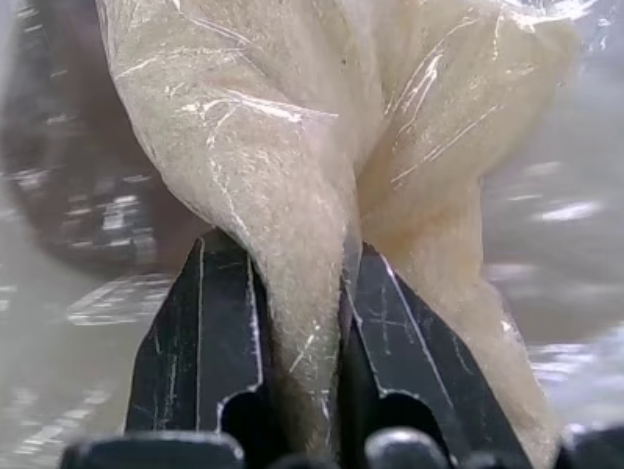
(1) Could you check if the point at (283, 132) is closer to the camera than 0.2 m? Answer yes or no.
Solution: yes
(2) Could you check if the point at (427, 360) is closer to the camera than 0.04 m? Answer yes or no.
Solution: no
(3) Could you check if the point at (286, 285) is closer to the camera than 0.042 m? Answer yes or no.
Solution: no
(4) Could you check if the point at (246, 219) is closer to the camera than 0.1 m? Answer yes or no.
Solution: yes
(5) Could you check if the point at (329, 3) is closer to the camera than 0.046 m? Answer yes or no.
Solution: no
